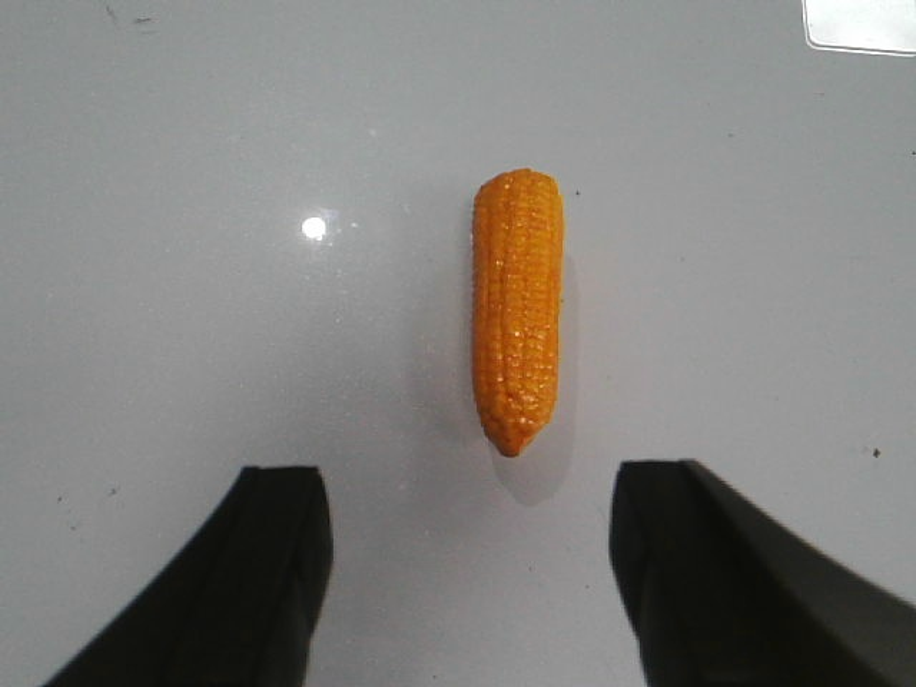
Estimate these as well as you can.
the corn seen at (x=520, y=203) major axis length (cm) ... 13.0
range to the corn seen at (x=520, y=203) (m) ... 0.319
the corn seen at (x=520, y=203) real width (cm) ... 3.7
